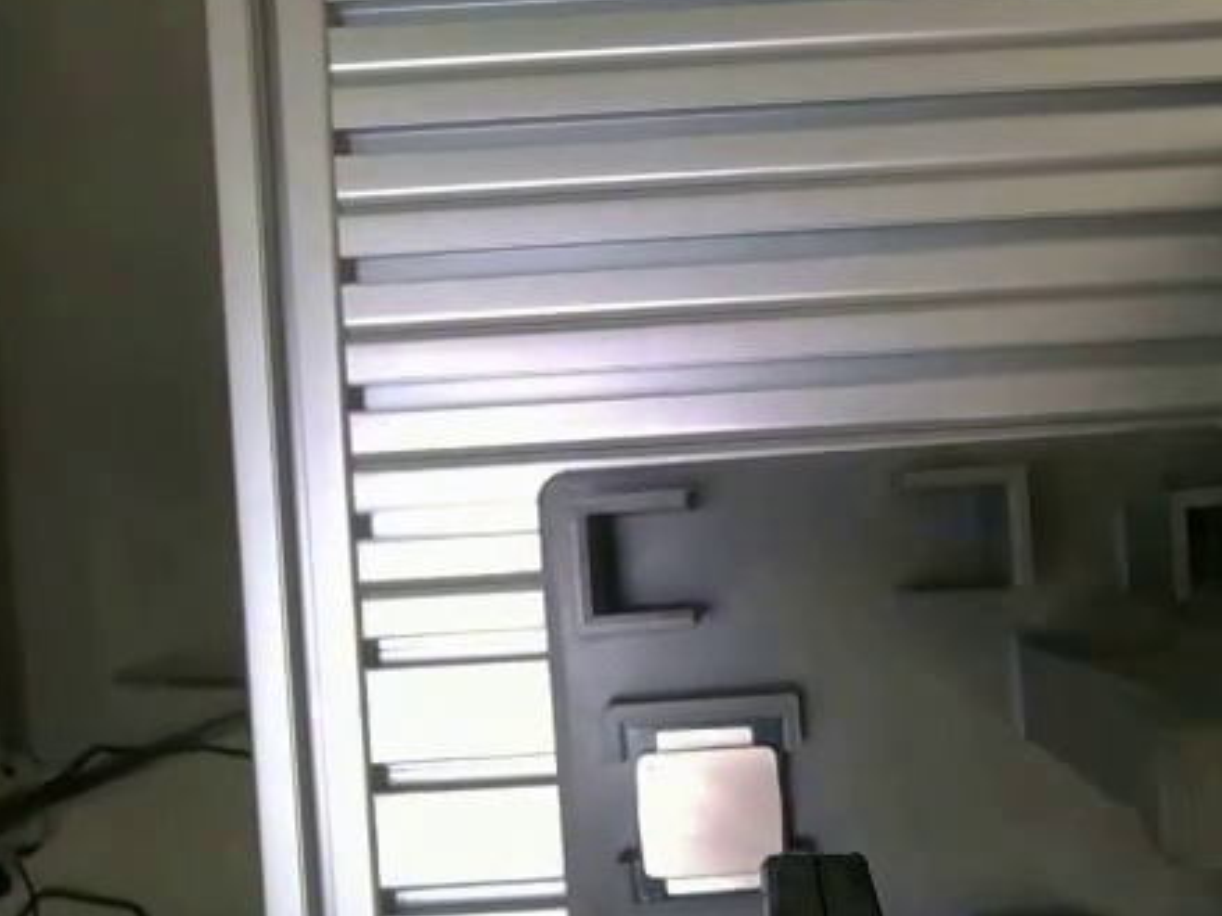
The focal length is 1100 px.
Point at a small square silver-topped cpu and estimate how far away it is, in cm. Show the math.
Position in the image: (708, 803)
Edge pixels: (638, 824), (780, 816)
Size in the image = √((780 − 638)² + (824 − 816)²) = 142 px
True size ≈ 4.1 cm
Distance = focal length × true size / size in the image = 1100 × 4.1 / 142 = 31.8 cm
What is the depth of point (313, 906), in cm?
34.0
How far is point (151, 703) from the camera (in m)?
1.149
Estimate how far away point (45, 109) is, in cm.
114.3
